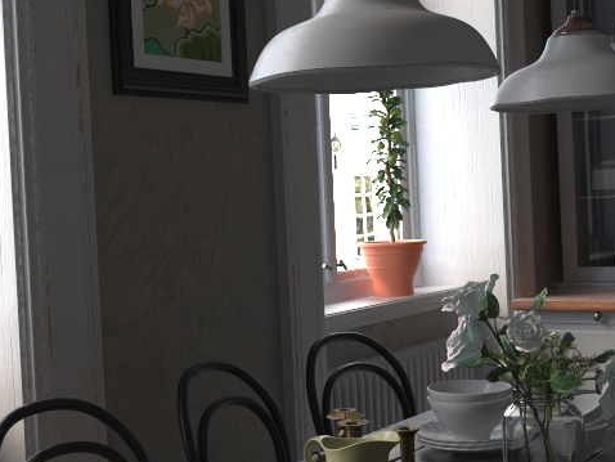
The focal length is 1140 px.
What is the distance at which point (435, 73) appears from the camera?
6.11ft

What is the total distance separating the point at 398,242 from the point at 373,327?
1.09 feet

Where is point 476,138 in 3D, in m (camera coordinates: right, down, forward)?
(0.66, -0.36, 4.49)

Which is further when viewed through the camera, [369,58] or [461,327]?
[461,327]

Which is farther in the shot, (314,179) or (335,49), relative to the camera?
(314,179)

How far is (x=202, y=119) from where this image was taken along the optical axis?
2.87 m

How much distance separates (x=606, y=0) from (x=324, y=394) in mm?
2473

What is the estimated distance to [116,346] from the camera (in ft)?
8.49

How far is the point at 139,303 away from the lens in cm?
266

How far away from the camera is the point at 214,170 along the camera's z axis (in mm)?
2910

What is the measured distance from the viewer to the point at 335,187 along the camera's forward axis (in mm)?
10973

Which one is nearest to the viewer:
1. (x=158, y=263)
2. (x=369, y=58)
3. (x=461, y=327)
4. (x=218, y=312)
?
(x=369, y=58)

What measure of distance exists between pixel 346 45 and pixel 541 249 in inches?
132

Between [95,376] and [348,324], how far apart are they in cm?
144

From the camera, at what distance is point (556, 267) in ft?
16.1

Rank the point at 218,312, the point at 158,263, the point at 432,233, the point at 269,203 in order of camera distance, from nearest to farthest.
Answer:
the point at 158,263 → the point at 218,312 → the point at 269,203 → the point at 432,233

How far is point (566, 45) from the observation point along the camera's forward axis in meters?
2.41

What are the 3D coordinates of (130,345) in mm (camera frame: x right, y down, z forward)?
(-410, 265, 2629)

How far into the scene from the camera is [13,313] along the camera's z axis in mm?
2348

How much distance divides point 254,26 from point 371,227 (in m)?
8.52

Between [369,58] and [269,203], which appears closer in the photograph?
[369,58]

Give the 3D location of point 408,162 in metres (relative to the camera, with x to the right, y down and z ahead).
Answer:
(0.41, -0.28, 4.61)

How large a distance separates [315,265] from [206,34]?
0.75 meters
